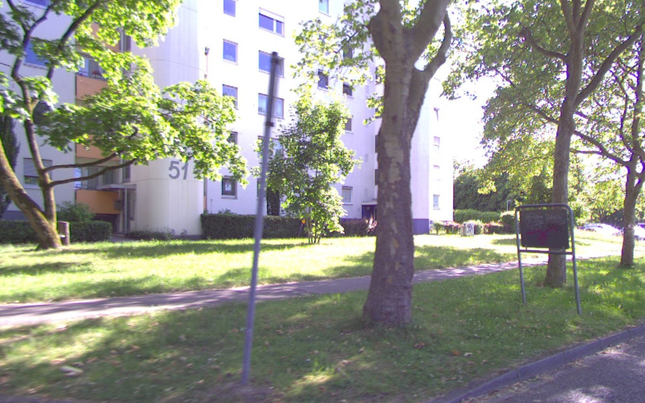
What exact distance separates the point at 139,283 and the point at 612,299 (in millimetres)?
8826

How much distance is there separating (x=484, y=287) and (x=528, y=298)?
2153 millimetres

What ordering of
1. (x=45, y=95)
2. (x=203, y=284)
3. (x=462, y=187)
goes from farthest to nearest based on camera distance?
(x=462, y=187) > (x=45, y=95) > (x=203, y=284)

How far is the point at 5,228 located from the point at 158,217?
6206 mm

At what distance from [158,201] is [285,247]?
838 centimetres

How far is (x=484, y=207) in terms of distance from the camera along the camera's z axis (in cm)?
6232

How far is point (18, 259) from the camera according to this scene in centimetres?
1168

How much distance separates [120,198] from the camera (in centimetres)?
2584

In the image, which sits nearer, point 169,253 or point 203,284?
point 203,284

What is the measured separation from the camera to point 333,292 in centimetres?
841

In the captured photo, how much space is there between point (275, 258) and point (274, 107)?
452 inches

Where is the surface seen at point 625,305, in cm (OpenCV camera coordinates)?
(525, 172, 791)

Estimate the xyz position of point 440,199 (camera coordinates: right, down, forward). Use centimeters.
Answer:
(1174, -24, 4670)

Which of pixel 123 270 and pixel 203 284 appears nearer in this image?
pixel 203 284

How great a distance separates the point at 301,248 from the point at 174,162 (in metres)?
9.21

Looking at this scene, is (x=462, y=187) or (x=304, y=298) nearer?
(x=304, y=298)

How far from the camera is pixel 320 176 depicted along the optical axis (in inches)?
797

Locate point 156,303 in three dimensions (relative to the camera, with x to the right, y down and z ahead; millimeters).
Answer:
(-2661, 1577, 7731)

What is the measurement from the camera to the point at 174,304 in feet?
25.0

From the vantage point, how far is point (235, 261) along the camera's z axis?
44.1 feet

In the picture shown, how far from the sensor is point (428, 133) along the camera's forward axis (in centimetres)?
3805

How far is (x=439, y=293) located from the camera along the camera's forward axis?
8873mm

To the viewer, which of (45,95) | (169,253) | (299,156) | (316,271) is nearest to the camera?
(45,95)
